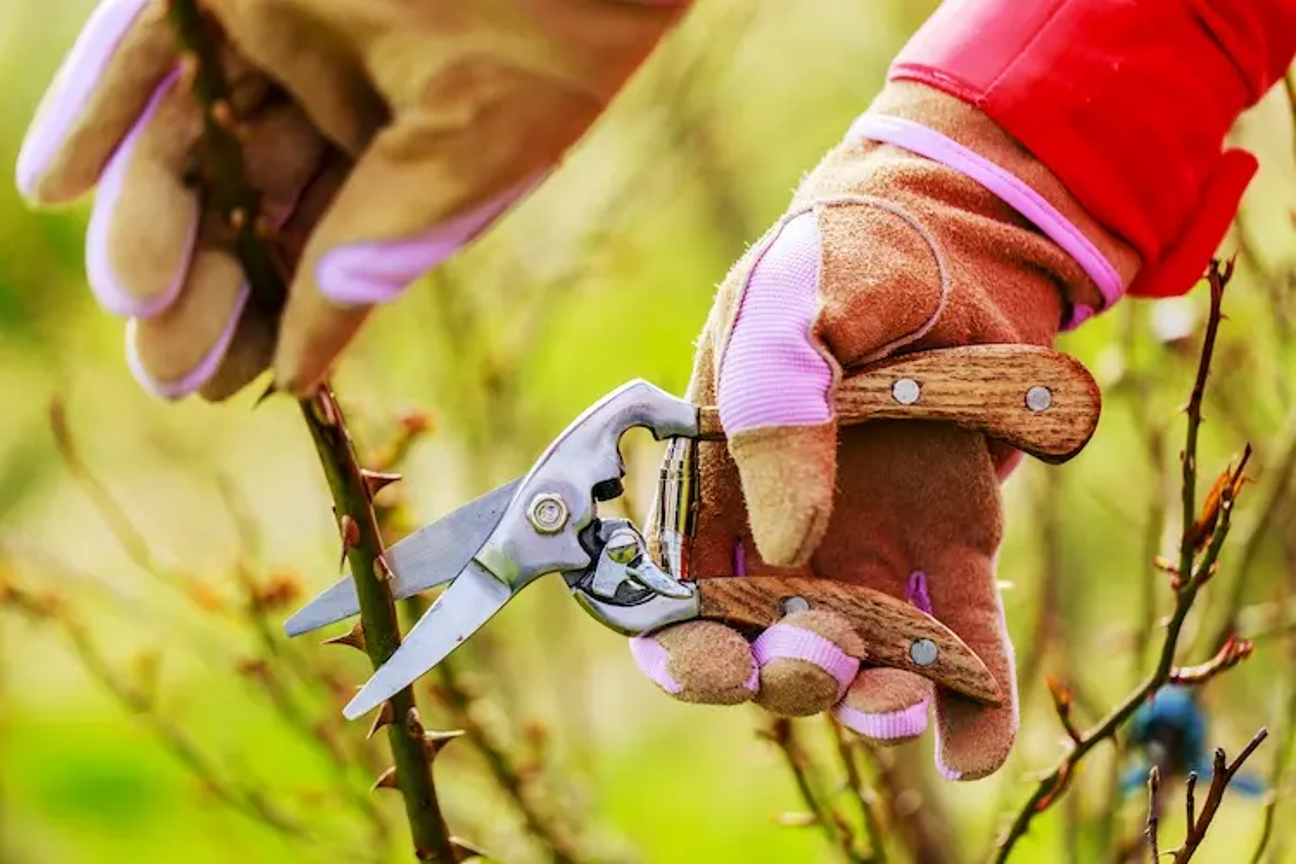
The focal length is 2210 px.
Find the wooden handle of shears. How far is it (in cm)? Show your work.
Pixel: (973, 394)
Edge pixels: (704, 408), (1101, 398)
Apparent size = sqrt((1101 - 704)**2 + (408 - 398)**2) = 397 px
Physical size ~ 9.3 cm
Distance = focal length * physical size / apparent size = 2210 * 9.3 / 397 = 51.8 cm
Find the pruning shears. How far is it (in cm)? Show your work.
Pixel: (659, 574)
Edge pixels: (285, 622), (1094, 422)
Apparent size = sqrt((1094 - 285)**2 + (622 - 422)**2) = 833 px
Physical size ~ 19.6 cm
Distance = focal length * physical size / apparent size = 2210 * 19.6 / 833 = 52.0 cm
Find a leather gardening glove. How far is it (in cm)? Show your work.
Pixel: (875, 477)
Edge pixels: (807, 711), (947, 99)
Apparent size = sqrt((947 - 807)**2 + (711 - 99)**2) = 628 px
Physical size ~ 14.7 cm
Distance = focal length * physical size / apparent size = 2210 * 14.7 / 628 = 51.7 cm
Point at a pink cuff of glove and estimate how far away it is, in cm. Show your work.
Pixel: (1006, 194)
Edge pixels: (864, 114), (1124, 291)
Apparent size = sqrt((1124 - 864)**2 + (291 - 114)**2) = 315 px
Physical size ~ 7.6 cm
Distance = focal length * physical size / apparent size = 2210 * 7.6 / 315 = 53.3 cm
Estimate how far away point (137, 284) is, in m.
0.455
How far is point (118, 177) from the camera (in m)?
0.462
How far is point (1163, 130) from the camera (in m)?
0.543
